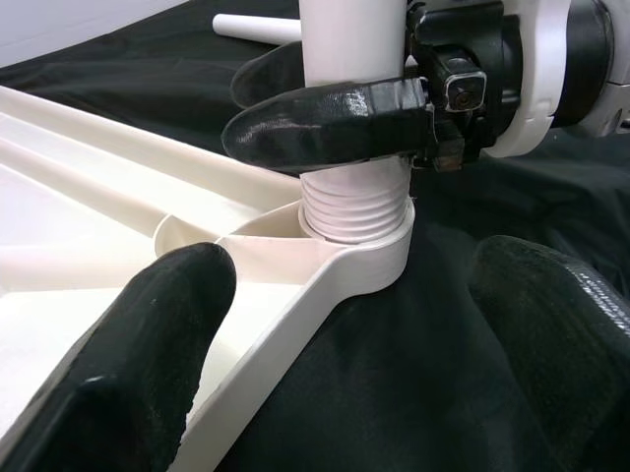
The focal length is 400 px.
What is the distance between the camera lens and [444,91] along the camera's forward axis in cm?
11.7

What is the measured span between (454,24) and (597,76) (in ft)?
0.163

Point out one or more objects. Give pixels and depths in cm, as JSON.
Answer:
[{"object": "threaded collar", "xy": [354, 206], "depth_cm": 15.7}]

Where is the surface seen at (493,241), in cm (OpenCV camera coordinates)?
(4.0, 0.1, 9.0)

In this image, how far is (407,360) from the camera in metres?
0.159

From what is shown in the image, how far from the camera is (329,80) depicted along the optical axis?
0.125m

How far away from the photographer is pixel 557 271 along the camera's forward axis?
2.84 inches

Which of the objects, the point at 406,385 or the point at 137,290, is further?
the point at 406,385

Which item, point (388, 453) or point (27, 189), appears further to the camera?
point (27, 189)

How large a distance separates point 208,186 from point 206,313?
0.151 m

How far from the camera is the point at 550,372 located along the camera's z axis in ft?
0.233

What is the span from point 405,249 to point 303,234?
0.045 metres

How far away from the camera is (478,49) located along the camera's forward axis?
11.9 centimetres

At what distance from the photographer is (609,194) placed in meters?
0.199

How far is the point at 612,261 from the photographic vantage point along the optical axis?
0.181 metres

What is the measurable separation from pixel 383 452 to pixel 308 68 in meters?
0.130

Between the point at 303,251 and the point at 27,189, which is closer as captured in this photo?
the point at 303,251

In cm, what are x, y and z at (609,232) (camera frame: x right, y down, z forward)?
(14.0, -0.1, 19.1)
